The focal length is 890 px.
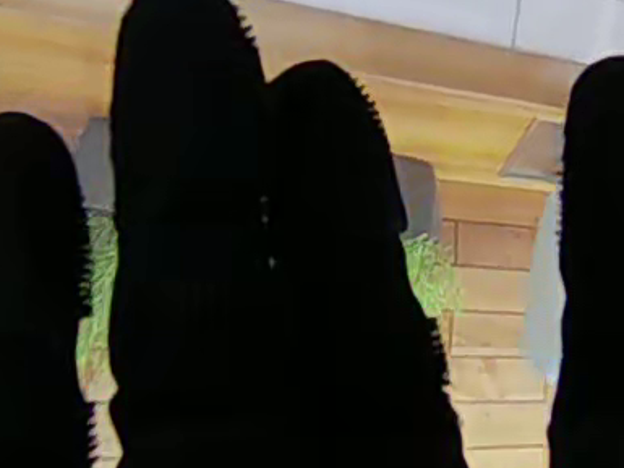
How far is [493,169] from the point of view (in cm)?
56.1

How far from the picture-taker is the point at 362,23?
518 millimetres

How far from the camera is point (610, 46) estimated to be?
589 millimetres

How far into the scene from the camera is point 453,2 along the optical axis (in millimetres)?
537

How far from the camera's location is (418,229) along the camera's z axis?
0.543m

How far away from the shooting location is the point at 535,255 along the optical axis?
0.562 m

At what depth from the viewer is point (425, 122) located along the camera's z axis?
542mm
